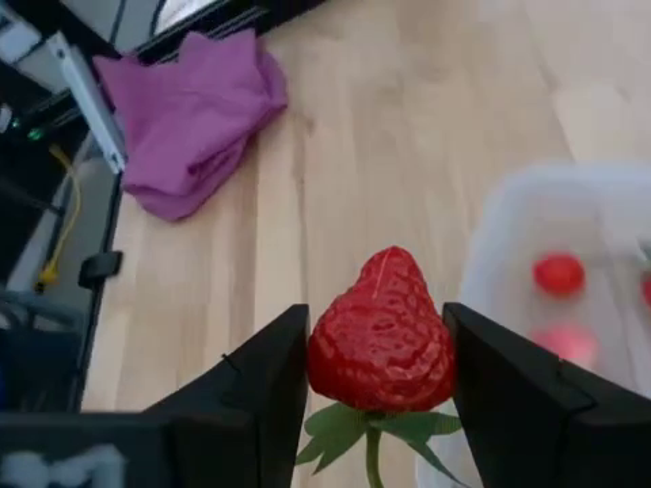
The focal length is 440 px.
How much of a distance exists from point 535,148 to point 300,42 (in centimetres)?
26.9

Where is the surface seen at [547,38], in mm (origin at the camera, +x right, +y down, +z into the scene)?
(155, -144, 302)

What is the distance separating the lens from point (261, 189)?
0.383m

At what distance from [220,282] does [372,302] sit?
0.956 feet

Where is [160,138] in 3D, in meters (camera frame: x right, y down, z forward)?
(-0.161, -0.102, 0.430)

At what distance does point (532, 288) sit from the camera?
241 mm

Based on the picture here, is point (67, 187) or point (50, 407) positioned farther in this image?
point (67, 187)

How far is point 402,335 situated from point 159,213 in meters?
0.381

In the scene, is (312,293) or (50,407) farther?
(50,407)

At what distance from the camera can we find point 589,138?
0.261 m

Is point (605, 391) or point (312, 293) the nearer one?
point (605, 391)

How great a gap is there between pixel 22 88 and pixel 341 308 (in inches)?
31.51

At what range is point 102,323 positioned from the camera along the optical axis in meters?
0.416

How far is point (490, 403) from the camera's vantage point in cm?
7.8

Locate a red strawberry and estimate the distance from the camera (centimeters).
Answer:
(381, 347), 8.2 centimeters

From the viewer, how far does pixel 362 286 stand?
92 mm

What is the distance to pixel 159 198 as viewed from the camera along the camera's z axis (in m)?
0.412

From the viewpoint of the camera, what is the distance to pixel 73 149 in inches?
23.32
